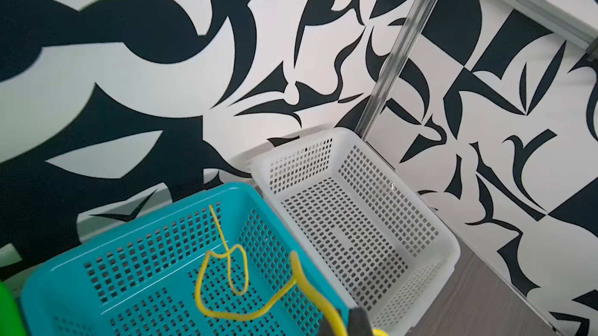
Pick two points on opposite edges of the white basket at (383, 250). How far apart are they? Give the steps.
Physical size ≈ 35.9 cm
Opposite edges: (285, 144), (431, 303)
Apparent size = √((431 - 285)² + (303 - 144)²) = 216 px
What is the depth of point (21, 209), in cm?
32.4
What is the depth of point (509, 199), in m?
0.670
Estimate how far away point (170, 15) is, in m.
0.309
